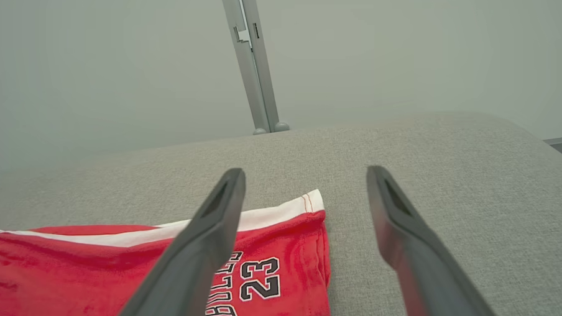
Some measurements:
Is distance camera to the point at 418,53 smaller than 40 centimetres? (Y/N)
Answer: N
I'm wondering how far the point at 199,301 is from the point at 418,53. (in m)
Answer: 0.780 metres
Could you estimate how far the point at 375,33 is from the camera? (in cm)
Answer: 68.8 centimetres
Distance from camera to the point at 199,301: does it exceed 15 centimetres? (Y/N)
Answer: N
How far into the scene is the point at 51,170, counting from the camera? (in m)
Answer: 0.515 metres
